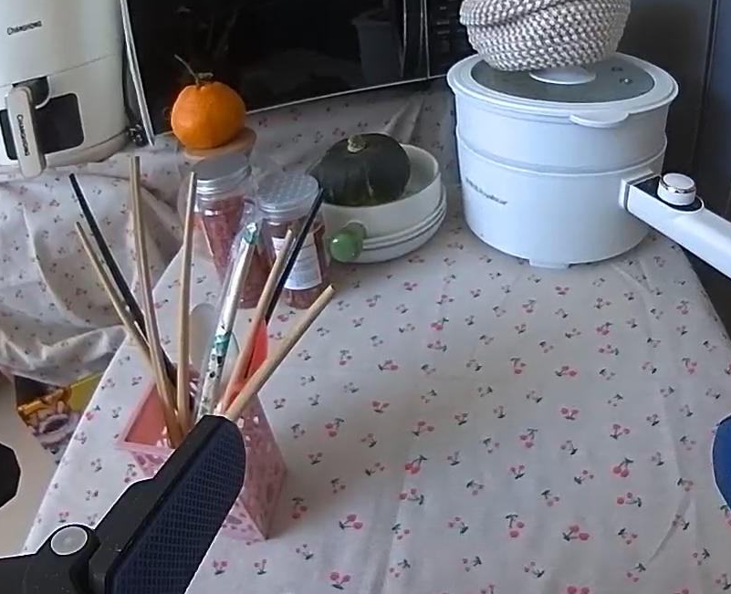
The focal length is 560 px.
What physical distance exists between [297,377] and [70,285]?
17.85 inches

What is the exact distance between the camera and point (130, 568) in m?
0.076

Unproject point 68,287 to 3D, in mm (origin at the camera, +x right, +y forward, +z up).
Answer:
(-435, 738, 6)

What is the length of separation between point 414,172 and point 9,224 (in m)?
0.566

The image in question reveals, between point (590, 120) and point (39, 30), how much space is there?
0.673 metres

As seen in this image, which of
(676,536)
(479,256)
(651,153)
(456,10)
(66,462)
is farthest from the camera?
(456,10)

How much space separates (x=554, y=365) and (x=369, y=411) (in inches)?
6.33

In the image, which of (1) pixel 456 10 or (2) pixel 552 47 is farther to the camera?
(1) pixel 456 10

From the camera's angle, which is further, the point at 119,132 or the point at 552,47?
the point at 119,132

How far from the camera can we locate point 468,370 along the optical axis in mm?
470

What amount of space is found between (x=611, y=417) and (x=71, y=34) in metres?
0.763

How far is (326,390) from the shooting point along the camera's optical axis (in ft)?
1.552

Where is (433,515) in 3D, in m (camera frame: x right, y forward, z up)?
(0.041, 0.367, -0.151)

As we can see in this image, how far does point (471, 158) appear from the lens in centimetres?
54.1

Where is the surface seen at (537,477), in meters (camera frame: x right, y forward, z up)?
(0.118, 0.374, -0.131)

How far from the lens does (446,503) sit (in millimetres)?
372

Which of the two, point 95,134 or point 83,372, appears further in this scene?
point 83,372

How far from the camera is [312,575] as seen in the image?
1.120ft

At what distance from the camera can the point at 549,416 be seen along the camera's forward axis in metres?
0.416

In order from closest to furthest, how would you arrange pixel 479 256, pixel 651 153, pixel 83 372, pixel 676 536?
pixel 676 536 → pixel 651 153 → pixel 479 256 → pixel 83 372

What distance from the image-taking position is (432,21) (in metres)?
0.659

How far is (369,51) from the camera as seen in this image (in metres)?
0.676

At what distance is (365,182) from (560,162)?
0.201 m
